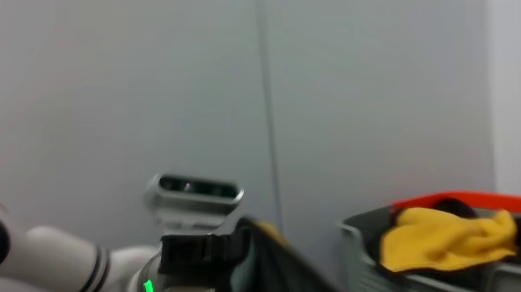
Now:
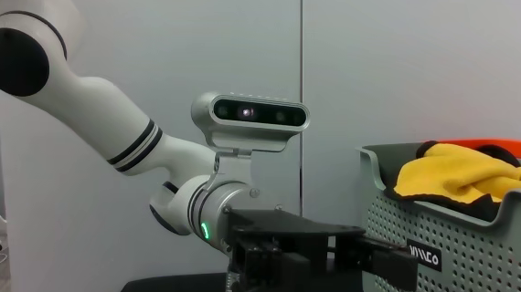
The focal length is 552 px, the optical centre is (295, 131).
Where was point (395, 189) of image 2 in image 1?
[385, 265]
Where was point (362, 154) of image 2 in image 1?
[344, 231]
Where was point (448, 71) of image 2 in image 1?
[401, 135]
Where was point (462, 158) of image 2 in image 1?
[434, 223]
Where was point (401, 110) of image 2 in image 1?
[365, 176]
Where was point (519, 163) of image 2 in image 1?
[476, 214]
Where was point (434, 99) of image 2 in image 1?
[392, 161]
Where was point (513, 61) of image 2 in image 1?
[453, 118]
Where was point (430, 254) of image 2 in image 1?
out of view
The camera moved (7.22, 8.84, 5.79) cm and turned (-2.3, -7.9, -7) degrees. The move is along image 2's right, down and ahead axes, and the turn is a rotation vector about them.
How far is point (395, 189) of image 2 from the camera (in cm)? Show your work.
Match in image 1: (385, 265)
Lens distortion: small
Without the rotation = (385, 265) rotated by (2.3, 7.9, 7) degrees = (448, 260)
Disparity in y = 260 - 189 = 71 px
Pixels from centre = 260 - 131 = 129 px
Depth = (focal length * move down - pixels from centre * move ahead) / disparity = (552 * 8.84 - 129 * 5.79) / 71 = (4879.68 - 746.91) / 71 = 4132.77 / 71 = 58.2 cm
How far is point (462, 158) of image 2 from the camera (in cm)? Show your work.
Match in image 1: (434, 223)
Lens distortion: small
Without the rotation = (434, 223) rotated by (2.3, 7.9, 7) degrees = (505, 226)
Disparity in y = 226 - 158 = 68 px
Pixels from centre = 226 - 131 = 95 px
Depth = (focal length * move down - pixels from centre * move ahead) / disparity = (552 * 8.84 - 95 * 5.79) / 68 = (4879.68 - 550.05) / 68 = 4329.63 / 68 = 63.7 cm
